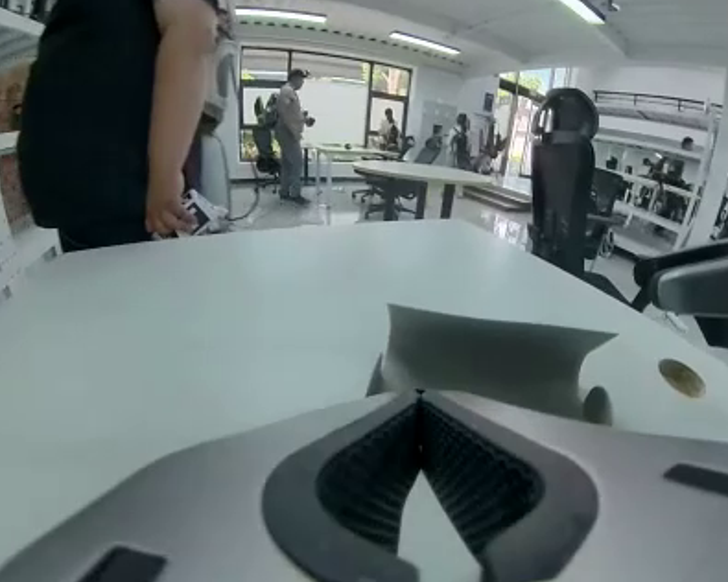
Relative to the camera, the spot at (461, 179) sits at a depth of 1.55 m.
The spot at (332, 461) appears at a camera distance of 0.07 m.
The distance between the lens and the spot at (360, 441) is 0.08 m.
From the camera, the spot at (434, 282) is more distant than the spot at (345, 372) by 0.13 m.
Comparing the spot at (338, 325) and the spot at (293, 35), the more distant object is the spot at (293, 35).
